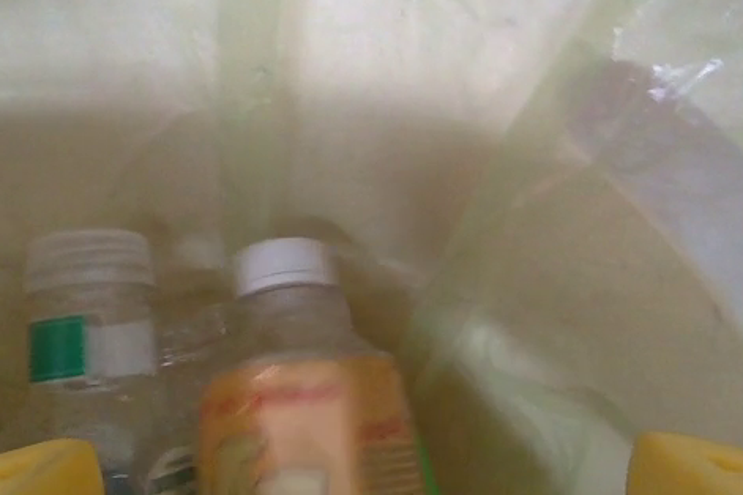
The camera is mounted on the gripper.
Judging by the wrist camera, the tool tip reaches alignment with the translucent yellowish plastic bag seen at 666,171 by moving up.
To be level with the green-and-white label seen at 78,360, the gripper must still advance 3 inches.
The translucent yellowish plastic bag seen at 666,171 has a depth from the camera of 5 inches.
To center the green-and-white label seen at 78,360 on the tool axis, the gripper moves 3 inches to the left and 2 inches down.
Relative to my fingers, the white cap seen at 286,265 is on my left.
